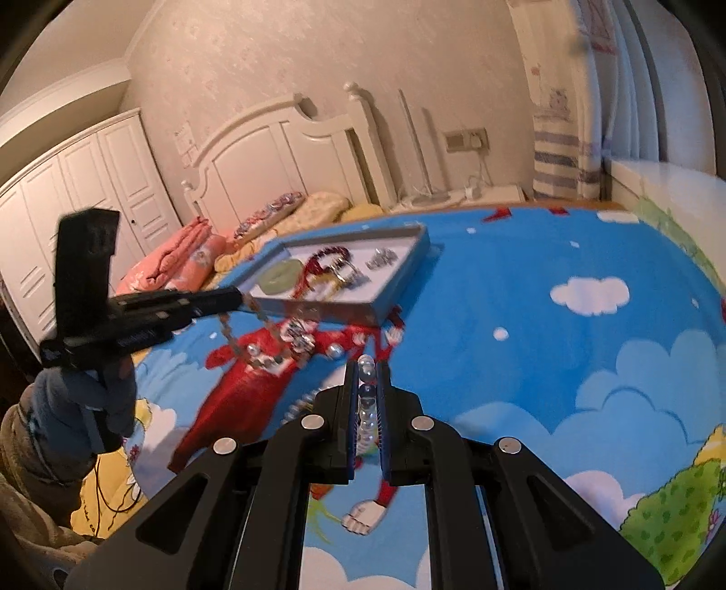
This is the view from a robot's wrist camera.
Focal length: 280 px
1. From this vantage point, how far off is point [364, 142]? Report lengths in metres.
1.031 metres
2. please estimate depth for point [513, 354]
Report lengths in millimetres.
192 millimetres
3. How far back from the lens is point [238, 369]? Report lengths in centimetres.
28.8 centimetres
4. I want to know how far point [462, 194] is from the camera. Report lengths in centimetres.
97.3 centimetres
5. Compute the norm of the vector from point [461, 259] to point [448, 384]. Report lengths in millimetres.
181 millimetres
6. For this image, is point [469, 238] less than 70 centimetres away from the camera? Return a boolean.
true
